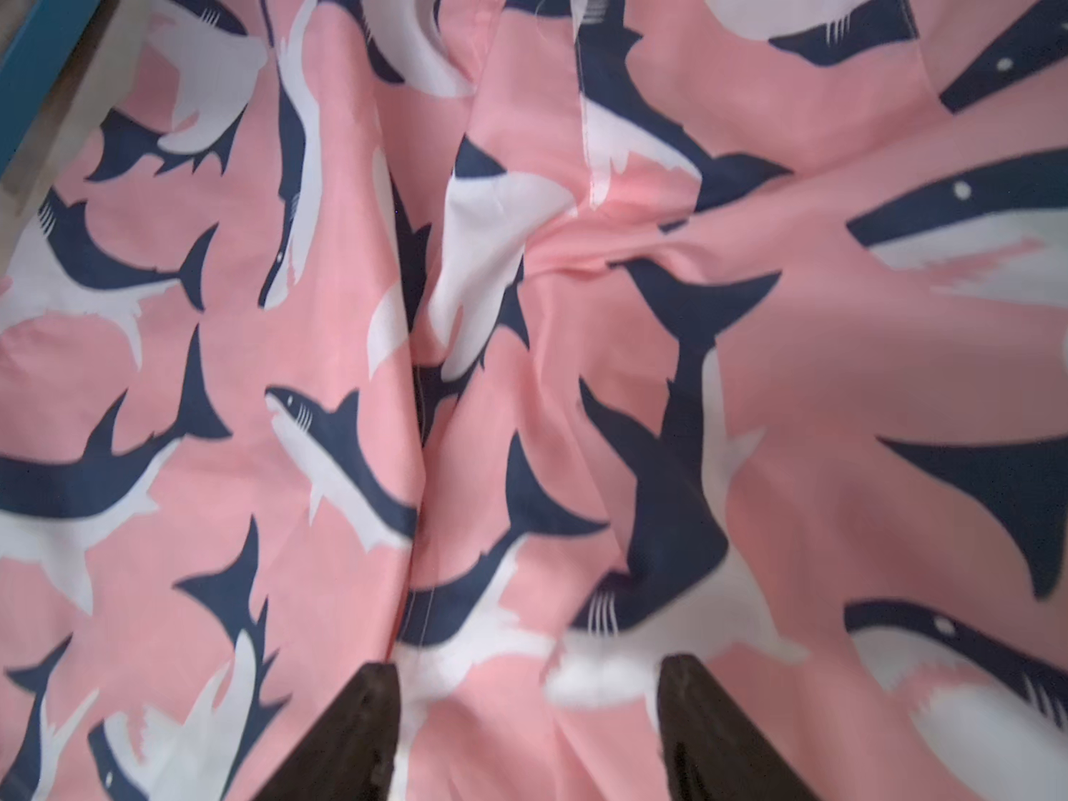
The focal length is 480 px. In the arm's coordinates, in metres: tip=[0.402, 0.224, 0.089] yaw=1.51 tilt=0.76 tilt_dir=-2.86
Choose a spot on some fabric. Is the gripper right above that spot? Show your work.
Fabric: pixel (520, 347)
Going straight down, the gripper lands at: (585, 641)
Error right in the picture: about -0.021 m
Error up in the picture: about 0.096 m
Picture right, in the arm's axes = (cos(yaw), sin(yaw)) = (cos(1.51), sin(1.51)) = (0.061, 0.998)
Picture up, in the arm's axes = (-sin(yaw), cos(yaw)) = (-0.998, 0.061)
Move = error right * picture right + error up * picture up = -0.021 * (0.061, 0.998) + 0.096 * (-0.998, 0.061) = (-0.097, -0.015) m
Goal = tip + move = (0.402, 0.224) + (-0.097, -0.015) = (0.305, 0.209) m
Length of the move = sqrt((-0.097)^2 + (-0.015)^2) = 0.098 m
Lined up (within 0.02 m)? 0.098 >= 0.02, so no
